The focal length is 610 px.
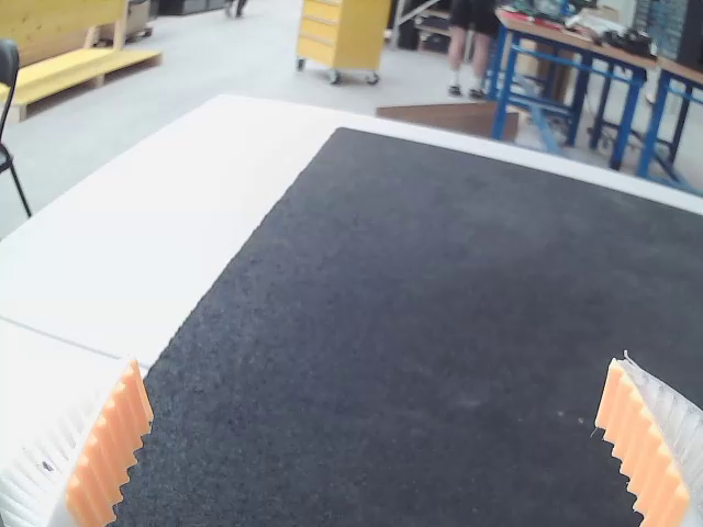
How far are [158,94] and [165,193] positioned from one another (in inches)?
132.31

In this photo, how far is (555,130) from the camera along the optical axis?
4.165 meters

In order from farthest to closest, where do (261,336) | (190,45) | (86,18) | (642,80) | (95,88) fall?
1. (190,45)
2. (86,18)
3. (95,88)
4. (642,80)
5. (261,336)

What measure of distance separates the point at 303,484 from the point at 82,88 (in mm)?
4157

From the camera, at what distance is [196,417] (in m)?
0.357

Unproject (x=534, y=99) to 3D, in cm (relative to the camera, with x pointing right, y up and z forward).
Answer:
(118.2, 133.1, 431.4)

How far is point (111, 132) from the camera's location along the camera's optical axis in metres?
2.894

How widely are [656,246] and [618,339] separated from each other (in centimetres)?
28.9

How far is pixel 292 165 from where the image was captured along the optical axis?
77.3 centimetres

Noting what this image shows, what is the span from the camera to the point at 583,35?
2.682 metres

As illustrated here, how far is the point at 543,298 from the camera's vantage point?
0.567 meters

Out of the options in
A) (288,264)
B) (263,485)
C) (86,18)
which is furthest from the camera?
(86,18)

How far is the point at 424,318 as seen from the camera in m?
0.503

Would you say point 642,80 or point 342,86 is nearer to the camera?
point 642,80

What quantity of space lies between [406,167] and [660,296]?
38.9cm

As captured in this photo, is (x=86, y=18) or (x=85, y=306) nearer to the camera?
(x=85, y=306)

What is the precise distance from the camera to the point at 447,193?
76.3cm

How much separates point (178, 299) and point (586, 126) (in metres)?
4.548

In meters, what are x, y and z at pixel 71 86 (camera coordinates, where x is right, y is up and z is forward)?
(-2.218, 1.362, 3.650)

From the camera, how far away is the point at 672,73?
258.2cm

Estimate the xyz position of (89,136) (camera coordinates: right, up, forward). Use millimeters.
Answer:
(-1540, 734, 2814)

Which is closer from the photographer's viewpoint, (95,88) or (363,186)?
(363,186)

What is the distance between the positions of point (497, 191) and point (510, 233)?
13.0 centimetres
